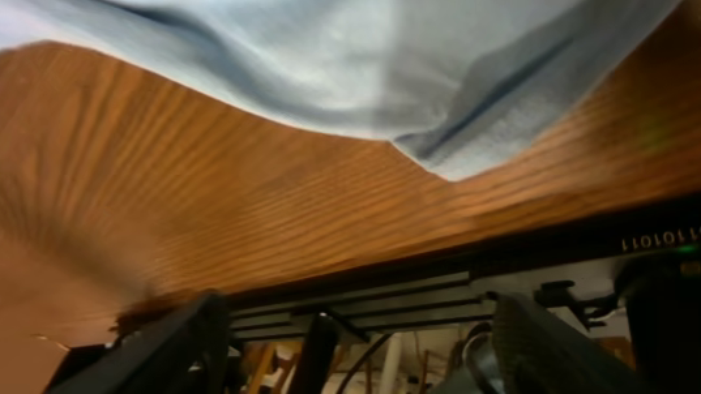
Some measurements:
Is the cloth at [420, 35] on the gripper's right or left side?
right

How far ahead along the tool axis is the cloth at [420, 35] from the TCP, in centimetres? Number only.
9.9

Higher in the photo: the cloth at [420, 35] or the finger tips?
the cloth at [420, 35]

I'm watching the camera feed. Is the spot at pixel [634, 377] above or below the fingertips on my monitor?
below

